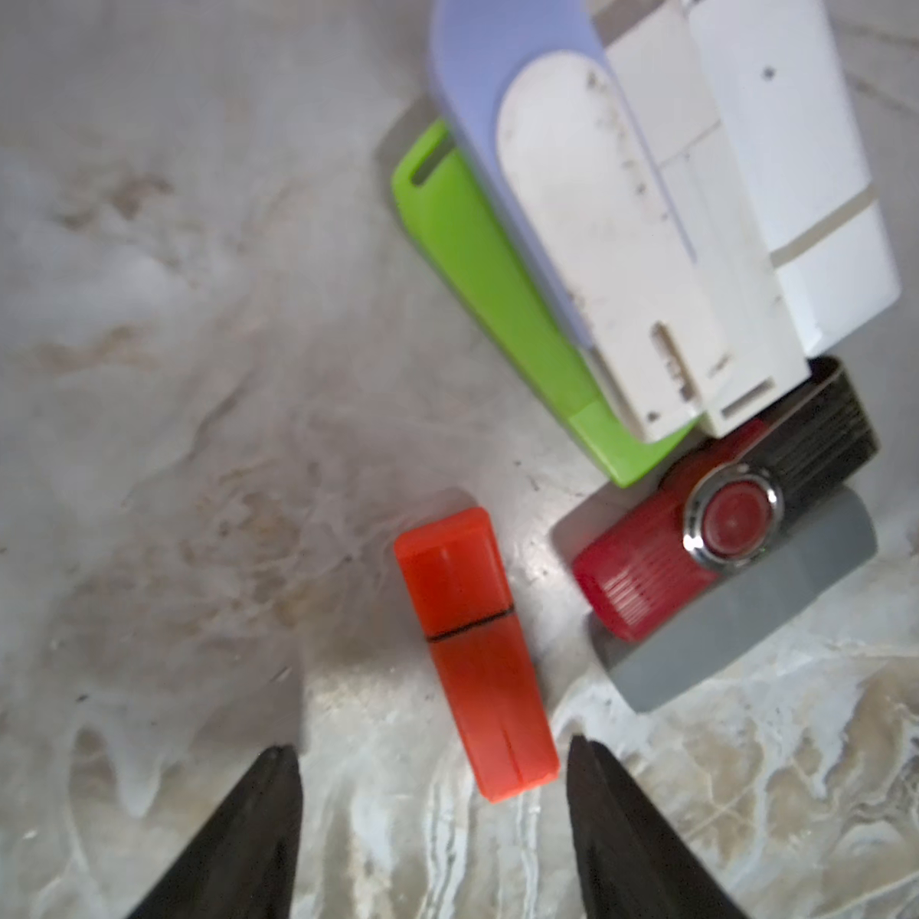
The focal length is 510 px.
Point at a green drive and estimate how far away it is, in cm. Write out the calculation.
Pixel: (475, 279)
Opposite edges: (405, 155), (657, 462)
Apparent size = √((657 − 405)² + (462 − 155)²) = 397 px
True size ≈ 5.5 cm
Distance from the camera = focal length × true size ÷ apparent size = 510 × 5.5 ÷ 397 = 7.1 cm
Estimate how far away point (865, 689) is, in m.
0.113
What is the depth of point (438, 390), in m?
0.080
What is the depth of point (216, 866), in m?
0.066
